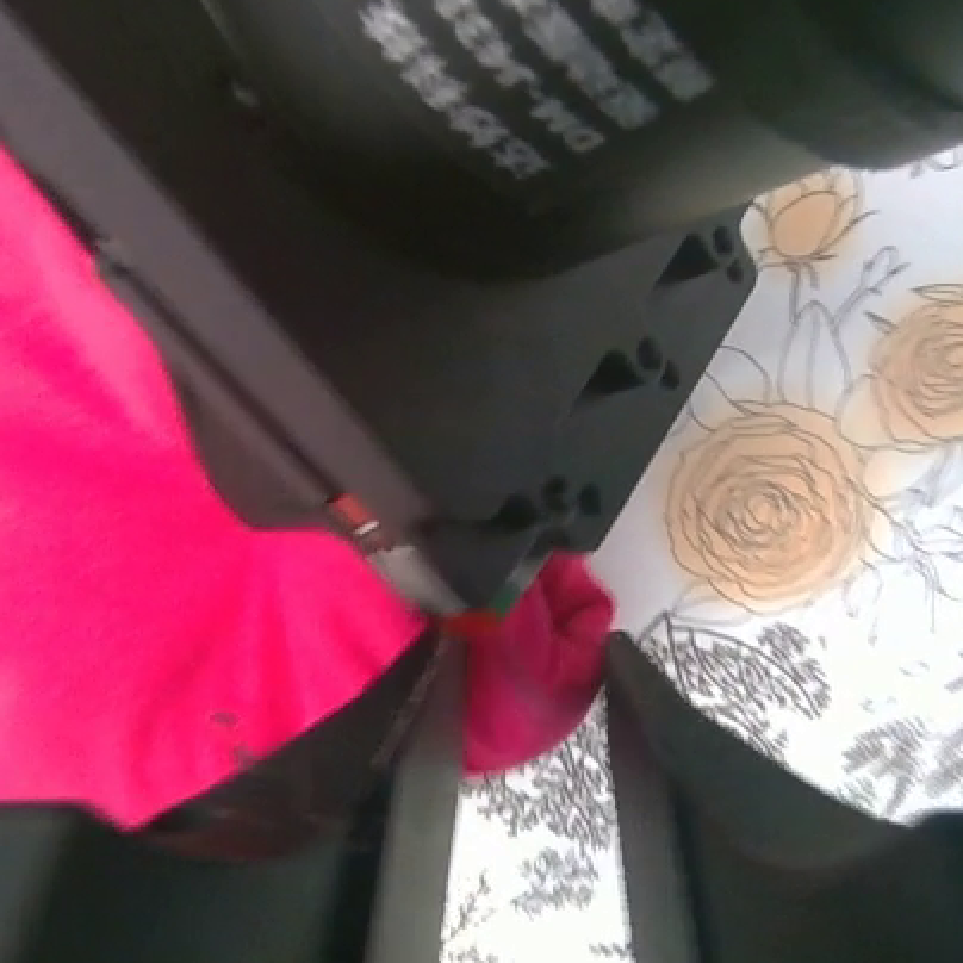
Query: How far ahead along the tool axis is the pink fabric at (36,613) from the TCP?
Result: 0.015 m more.
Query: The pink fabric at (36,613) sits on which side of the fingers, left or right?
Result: Left!
